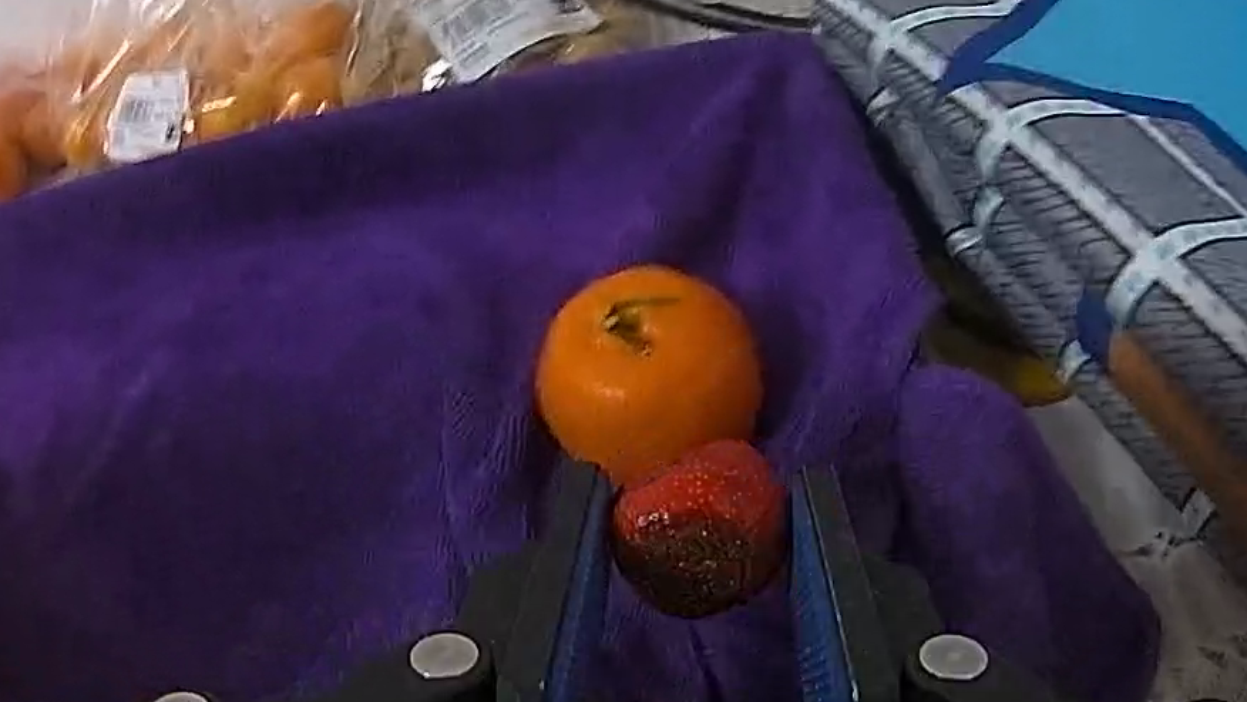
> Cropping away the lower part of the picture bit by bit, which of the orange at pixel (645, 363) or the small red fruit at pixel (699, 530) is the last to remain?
the orange
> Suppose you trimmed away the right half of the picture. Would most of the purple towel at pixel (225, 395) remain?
yes
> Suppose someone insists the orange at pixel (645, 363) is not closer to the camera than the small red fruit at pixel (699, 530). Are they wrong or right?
right
